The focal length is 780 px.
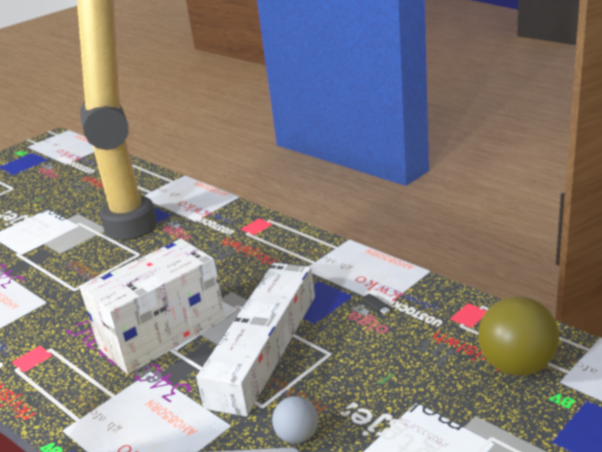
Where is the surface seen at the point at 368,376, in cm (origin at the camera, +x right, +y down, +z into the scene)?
(6.5, 14.4, 74.5)

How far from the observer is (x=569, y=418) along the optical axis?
66.9 cm

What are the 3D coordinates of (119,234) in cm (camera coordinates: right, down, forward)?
(-23.4, 1.1, 101.6)

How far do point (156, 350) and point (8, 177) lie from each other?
1.879ft

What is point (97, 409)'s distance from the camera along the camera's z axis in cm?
74.7

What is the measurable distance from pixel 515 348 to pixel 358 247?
0.989 feet

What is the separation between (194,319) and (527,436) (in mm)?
355

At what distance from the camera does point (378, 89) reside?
2477 millimetres

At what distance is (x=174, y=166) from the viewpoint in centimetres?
290.6

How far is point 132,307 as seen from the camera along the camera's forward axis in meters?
0.76

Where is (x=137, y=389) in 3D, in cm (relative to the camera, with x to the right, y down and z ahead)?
(-16.0, 16.0, 76.6)

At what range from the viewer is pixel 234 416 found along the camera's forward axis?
2.356ft

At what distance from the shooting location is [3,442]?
0.65 meters

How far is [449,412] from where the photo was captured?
692 millimetres

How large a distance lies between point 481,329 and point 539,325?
0.177ft

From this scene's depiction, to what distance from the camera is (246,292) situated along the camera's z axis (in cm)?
89.1
